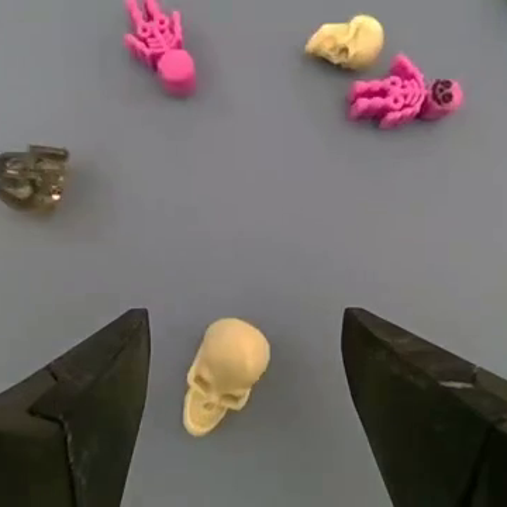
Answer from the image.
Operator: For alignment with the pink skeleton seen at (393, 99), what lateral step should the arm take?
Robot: 0.048 m to the right
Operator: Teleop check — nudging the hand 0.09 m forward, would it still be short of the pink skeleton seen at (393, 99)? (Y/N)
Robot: N
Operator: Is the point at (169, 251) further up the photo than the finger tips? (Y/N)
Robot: Y
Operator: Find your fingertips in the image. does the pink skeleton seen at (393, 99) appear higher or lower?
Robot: higher
